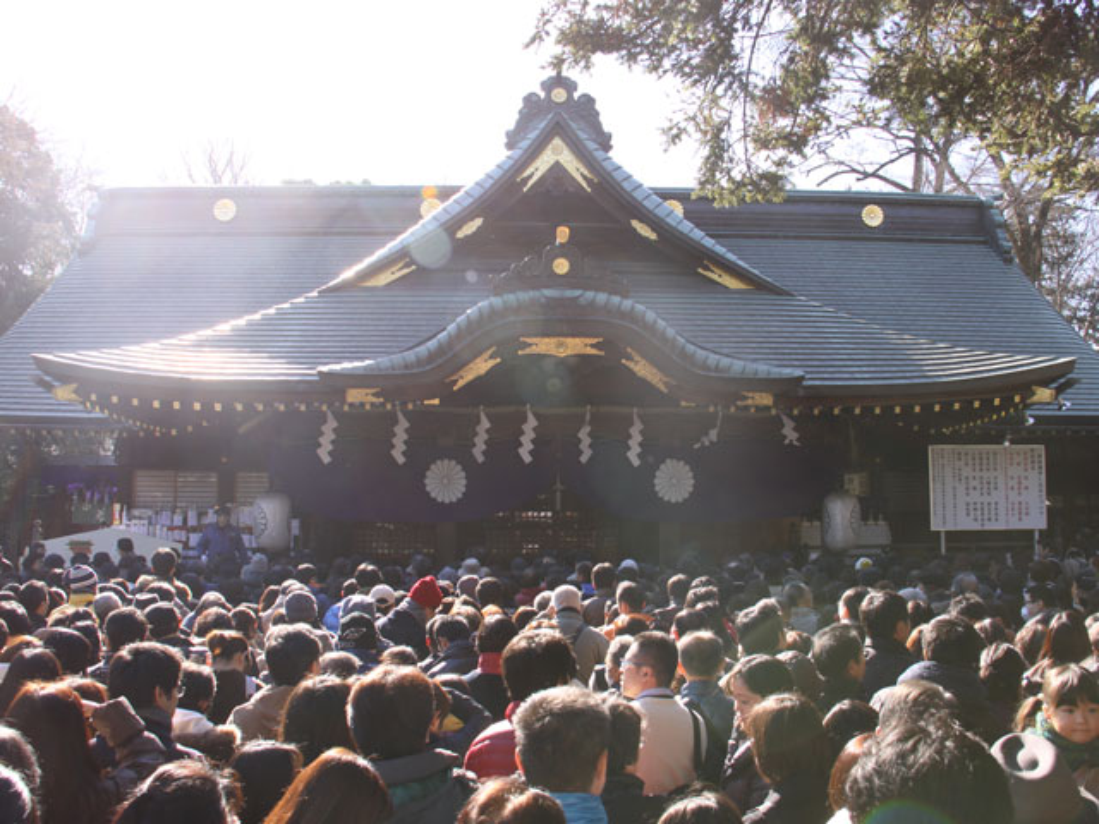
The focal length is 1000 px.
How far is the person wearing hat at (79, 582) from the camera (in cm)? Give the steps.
Edge pixels: (81, 563), (81, 607)
True size ≈ 31.7 cm
Size in the image = 607 - 563 = 44 px
Depth = focal length × true size / size in the image = 1000 × 31.7 / 44 = 720.5 cm
